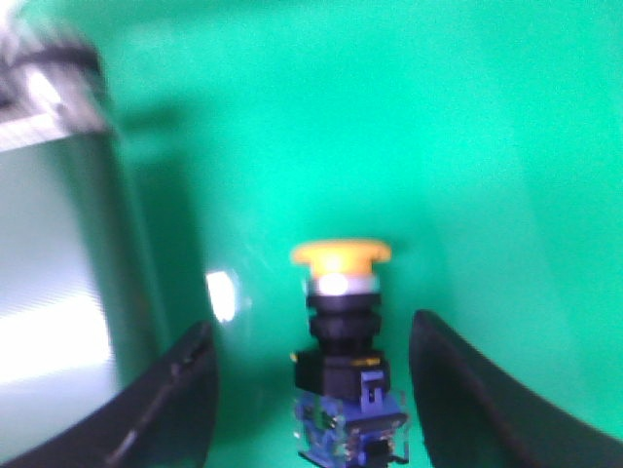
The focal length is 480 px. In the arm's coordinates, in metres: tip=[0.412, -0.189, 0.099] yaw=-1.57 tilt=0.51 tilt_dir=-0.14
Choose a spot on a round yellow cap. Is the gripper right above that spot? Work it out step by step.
Round yellow cap: at (347, 255)
Spot straight below the gripper: (308, 336)
Offset right in the picture ≈ 0.013 m
Offset up in the picture ≈ 0.027 m
Picture right, in the arm's axes = (cos(yaw), sin(yaw)) = (cos(-1.57), sin(-1.57)) = (0.001, -1.000)
Picture up, in the arm's axes = (-sin(yaw), cos(yaw)) = (1.000, 0.001)
Move = offset right × picture right + offset up × picture up = 0.013 × (0.001, -1.000) + 0.027 × (1.000, 0.001) = (0.027, -0.013) m
Goal = tip + move = (0.412, -0.189) + (0.027, -0.013) = (0.439, -0.202) m
Length of the move = √(0.027² + (-0.013)²) = 0.030 m
Lined up (within 0.02 m)? 0.030 ≥ 0.02, so no
